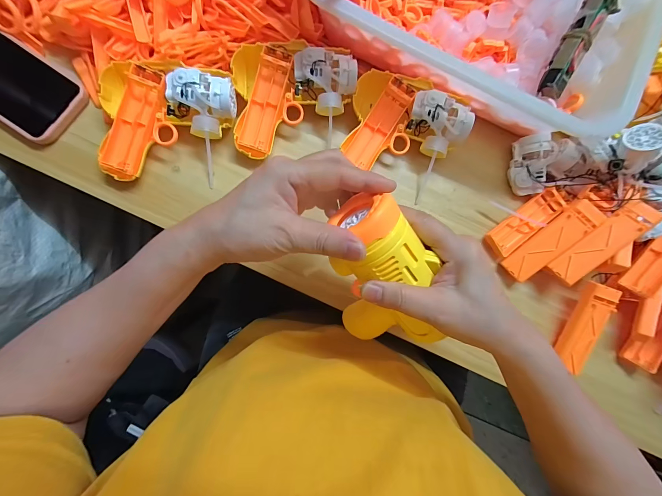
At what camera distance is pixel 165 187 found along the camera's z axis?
34.1 cm

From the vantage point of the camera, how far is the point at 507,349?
21.9 cm

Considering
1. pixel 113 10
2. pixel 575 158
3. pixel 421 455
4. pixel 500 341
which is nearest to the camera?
pixel 421 455

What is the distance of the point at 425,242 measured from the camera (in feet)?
0.763

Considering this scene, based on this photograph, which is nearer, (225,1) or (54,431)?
(54,431)

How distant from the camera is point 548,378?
224 mm

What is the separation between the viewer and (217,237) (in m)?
0.199

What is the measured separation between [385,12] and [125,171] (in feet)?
1.082

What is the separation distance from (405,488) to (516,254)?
0.278 metres

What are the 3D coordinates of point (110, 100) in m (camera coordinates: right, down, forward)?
(-0.236, -0.158, 0.321)

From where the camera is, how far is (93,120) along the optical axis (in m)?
0.339

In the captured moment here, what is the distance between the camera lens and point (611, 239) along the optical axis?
31.8 cm

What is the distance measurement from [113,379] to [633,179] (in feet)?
1.861

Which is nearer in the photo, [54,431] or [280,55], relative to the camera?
[54,431]

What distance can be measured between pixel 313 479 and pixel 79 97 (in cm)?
42.6

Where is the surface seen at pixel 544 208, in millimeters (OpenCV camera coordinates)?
(262, -49, 368)

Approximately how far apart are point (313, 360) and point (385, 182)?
184 mm

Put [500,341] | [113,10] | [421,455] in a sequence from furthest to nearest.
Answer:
1. [113,10]
2. [500,341]
3. [421,455]

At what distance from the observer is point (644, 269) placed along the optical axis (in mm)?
338

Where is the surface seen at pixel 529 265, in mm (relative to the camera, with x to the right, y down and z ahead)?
(228, 20, 345)

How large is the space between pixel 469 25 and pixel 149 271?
16.23 inches

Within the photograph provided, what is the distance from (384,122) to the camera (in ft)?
1.127
